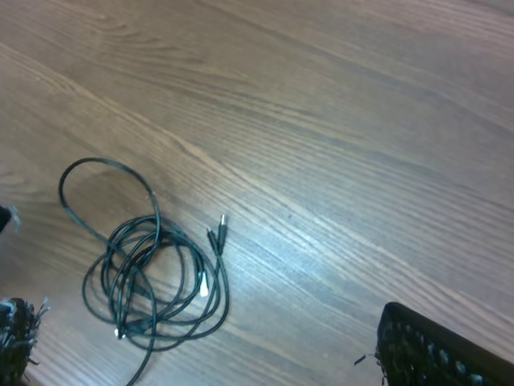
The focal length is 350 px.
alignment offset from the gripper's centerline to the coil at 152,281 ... left by 7.6 centimetres and down by 21.6 centimetres
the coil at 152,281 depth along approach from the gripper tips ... 28.2 centimetres
